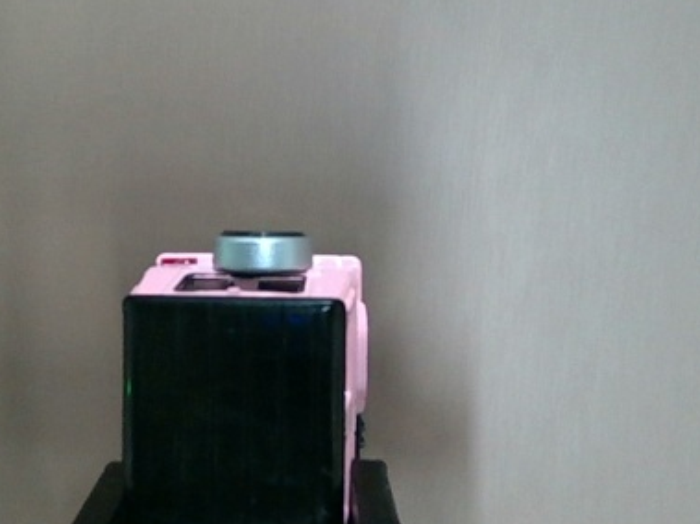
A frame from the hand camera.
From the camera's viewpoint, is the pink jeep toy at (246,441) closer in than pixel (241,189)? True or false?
true
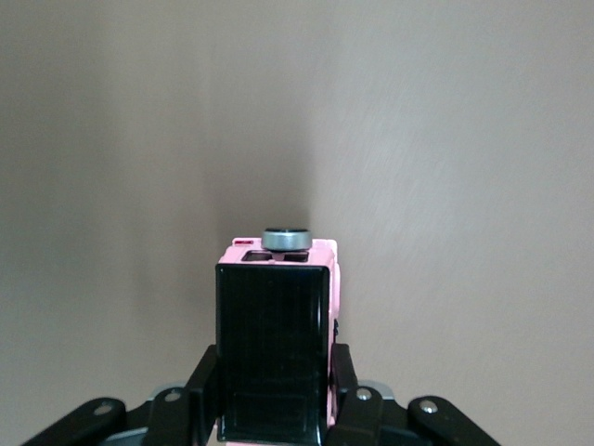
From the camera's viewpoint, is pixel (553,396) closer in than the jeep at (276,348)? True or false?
false
